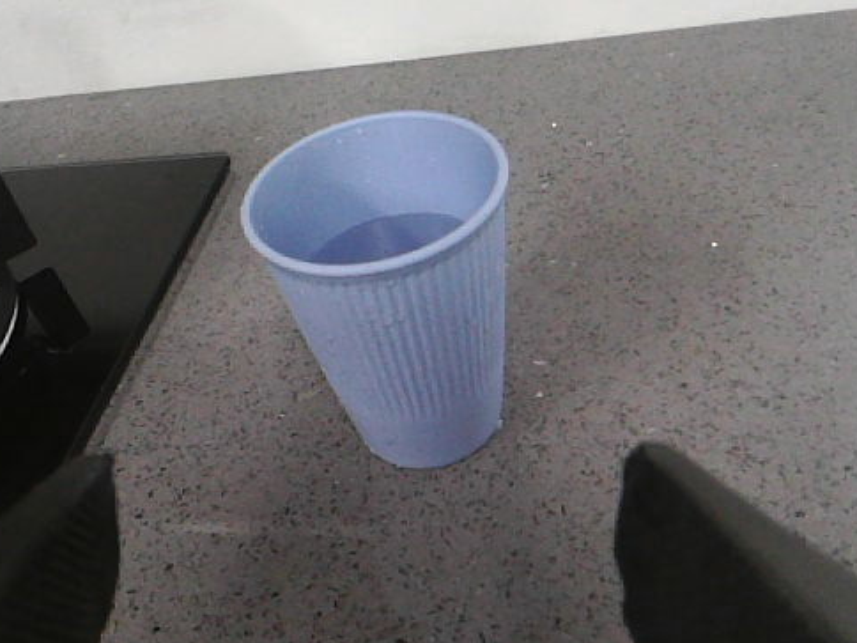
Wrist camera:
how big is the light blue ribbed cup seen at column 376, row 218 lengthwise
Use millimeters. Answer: 116
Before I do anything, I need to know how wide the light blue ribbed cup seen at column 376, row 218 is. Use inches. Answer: 2.8
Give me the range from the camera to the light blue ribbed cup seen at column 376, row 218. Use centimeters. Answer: 31.1
